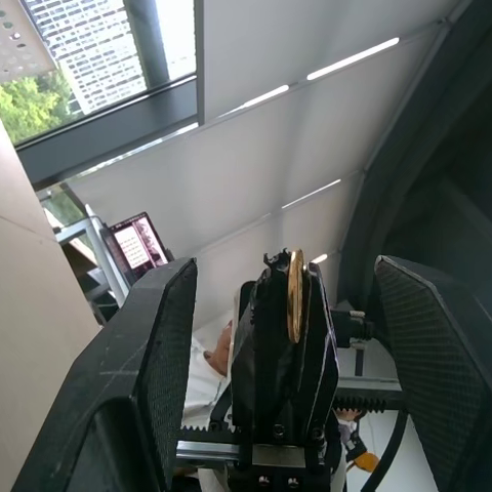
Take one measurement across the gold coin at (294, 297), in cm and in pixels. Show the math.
Real span ≈ 2.6 cm
Edges: (293, 341), (296, 250)
Span in pixels = √((296 - 293)² + (341 - 250)²) = 91 px
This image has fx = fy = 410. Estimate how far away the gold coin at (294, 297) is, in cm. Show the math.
Depth = focal length × real span / span in pixels = 410 × 2.6 / 91 = 11.7 cm
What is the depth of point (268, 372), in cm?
12.1
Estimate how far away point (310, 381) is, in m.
0.121
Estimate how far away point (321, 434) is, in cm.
13.3
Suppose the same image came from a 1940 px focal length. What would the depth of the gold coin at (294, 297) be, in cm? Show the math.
Depth = focal length × real span / span in pixels = 1940 × 2.6 / 91 = 55.4 cm
